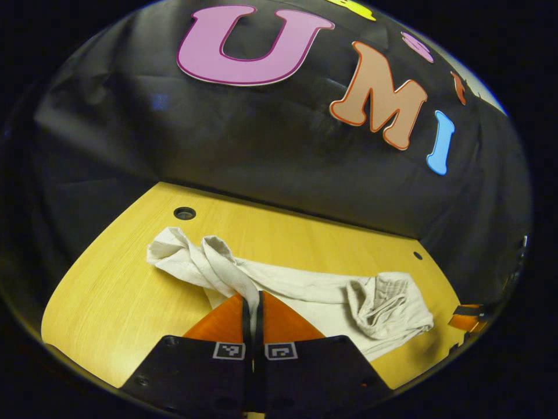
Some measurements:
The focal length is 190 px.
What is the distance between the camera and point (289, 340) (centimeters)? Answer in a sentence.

The camera is separated from point (289, 340) by 7.5 cm.

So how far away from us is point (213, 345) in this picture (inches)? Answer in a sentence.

The depth of point (213, 345) is 2.4 in.

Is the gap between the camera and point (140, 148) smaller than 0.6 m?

Yes.

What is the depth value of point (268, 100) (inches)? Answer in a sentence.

The estimated depth of point (268, 100) from the camera is 12.8 in.

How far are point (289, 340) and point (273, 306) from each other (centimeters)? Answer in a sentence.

Going straight from point (289, 340) to point (273, 306) covers 3.9 cm.

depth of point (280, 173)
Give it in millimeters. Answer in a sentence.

In this image, the depth of point (280, 173) is roughly 456 mm.

